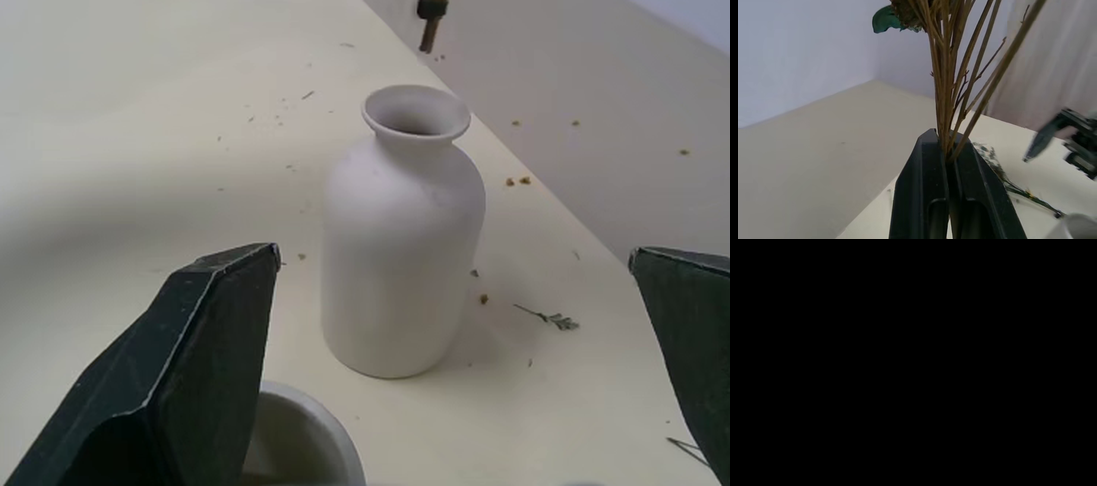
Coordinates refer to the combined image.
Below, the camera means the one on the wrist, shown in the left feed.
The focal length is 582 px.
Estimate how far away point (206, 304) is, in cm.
7.1
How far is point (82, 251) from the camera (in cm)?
33.8
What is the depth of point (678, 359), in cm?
8.8
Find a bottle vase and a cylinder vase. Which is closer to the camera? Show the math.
Bottle vase: at (400, 240), depth ≈ 24.5 cm
Cylinder vase: at (300, 434), depth ≈ 15.0 cm
Compare the depths: 15.0 < 24.5
Closer to the camera: cylinder vase
